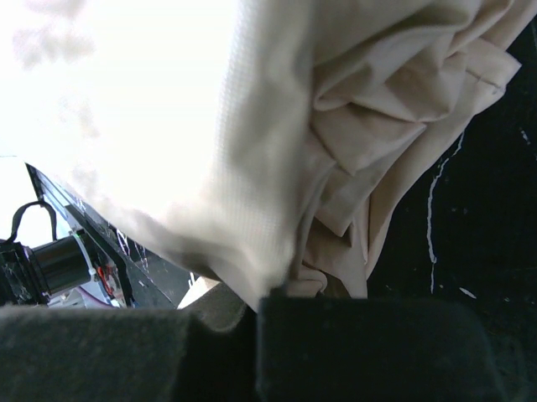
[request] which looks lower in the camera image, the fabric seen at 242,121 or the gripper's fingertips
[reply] the gripper's fingertips
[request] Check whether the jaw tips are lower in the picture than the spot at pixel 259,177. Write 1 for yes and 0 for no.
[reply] 1
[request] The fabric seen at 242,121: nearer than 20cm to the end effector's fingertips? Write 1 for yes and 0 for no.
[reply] 1
